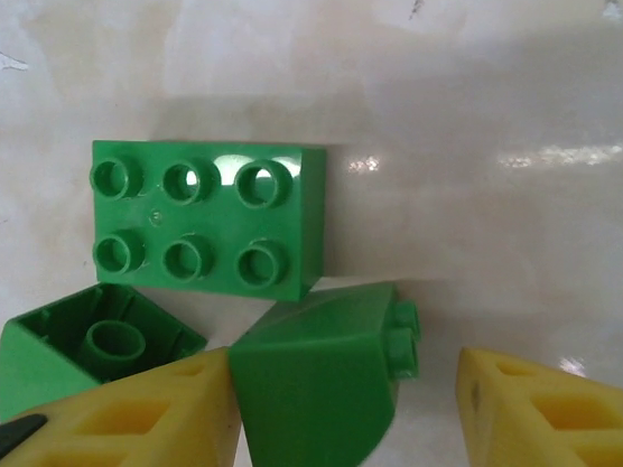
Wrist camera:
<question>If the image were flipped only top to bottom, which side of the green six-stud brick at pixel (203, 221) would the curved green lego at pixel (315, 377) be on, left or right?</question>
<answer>right</answer>
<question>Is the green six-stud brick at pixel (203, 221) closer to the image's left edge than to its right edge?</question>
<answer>yes</answer>
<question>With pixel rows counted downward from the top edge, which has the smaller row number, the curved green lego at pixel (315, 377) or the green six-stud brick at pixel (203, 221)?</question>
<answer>the green six-stud brick</answer>
